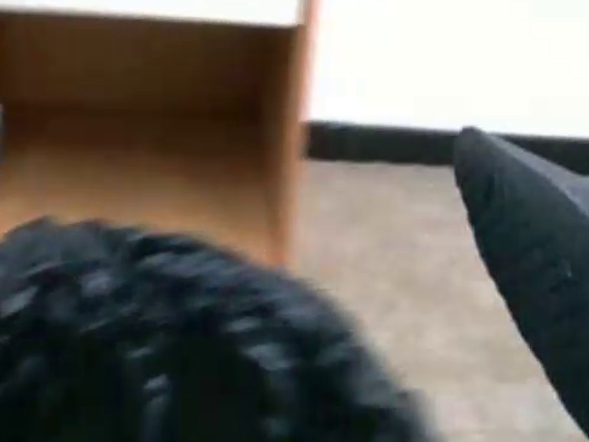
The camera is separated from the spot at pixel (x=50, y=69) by 31.0in.
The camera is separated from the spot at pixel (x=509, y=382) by 27.9in.
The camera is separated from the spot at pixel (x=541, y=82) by 38.6in.
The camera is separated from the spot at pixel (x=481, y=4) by 35.5in.
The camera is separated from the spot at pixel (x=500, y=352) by 29.1in.
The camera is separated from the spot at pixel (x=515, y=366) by 28.7in.
